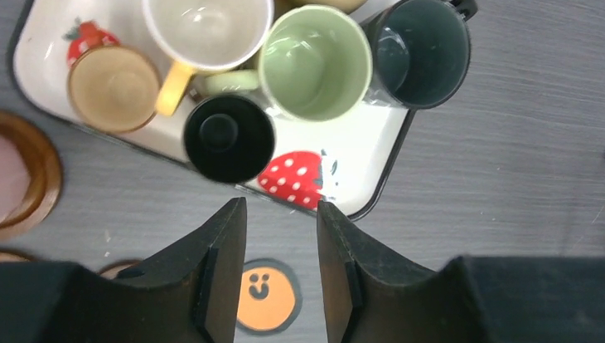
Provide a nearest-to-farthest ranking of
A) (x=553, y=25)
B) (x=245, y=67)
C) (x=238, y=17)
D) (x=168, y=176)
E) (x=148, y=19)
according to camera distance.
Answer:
(x=148, y=19)
(x=238, y=17)
(x=245, y=67)
(x=168, y=176)
(x=553, y=25)

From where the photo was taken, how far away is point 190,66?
224 millimetres

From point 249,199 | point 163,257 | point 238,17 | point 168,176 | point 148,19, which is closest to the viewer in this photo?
point 163,257

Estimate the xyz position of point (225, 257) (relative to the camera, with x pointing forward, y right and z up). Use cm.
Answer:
(9.3, -2.0, -2.2)

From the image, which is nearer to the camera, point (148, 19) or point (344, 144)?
point (148, 19)

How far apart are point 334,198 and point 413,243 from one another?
0.398ft

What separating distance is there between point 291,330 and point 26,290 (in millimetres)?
402

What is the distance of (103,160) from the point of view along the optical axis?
0.312 metres

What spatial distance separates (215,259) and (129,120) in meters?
0.217

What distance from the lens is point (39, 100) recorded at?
0.278 m

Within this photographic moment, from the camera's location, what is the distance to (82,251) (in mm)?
320

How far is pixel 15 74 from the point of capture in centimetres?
26.8

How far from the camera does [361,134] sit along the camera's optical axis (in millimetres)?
379

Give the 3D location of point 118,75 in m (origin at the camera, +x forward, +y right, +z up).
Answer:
(0.257, -0.137, 0.071)

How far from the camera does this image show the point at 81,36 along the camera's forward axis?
28.7 cm

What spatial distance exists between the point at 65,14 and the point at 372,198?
1.083 ft

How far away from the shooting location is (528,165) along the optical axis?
1.512 feet

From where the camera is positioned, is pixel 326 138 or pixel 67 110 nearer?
pixel 67 110

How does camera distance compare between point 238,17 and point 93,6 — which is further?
point 93,6

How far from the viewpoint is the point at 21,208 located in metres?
0.290

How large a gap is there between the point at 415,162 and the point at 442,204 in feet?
0.216

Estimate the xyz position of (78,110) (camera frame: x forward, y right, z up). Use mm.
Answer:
(249, -162, 44)

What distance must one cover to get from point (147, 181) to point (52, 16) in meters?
0.156
